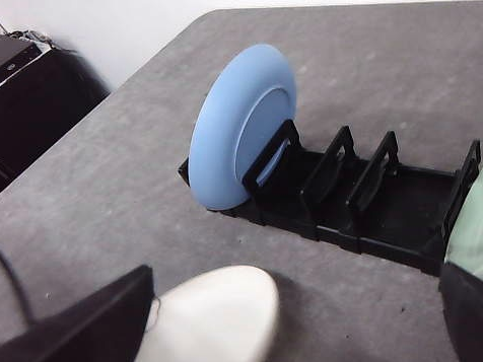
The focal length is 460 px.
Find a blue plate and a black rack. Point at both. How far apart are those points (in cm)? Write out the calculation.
Blue plate: pixel (251, 99), depth ≈ 46.2 cm
Black rack: pixel (380, 206), depth ≈ 49.9 cm
Offset in the image plane ≈ 17.6 cm
Depth offset = 49.9 − 46.2 = 3.7 cm
Total distance = √(offset in the image plane² + depth offset²) = √(17.6² + 3.7²) = 18.0 cm
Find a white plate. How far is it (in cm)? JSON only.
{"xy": [208, 340], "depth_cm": 46.3}
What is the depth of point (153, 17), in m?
1.251
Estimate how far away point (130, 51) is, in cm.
145.8
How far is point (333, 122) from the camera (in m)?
0.642
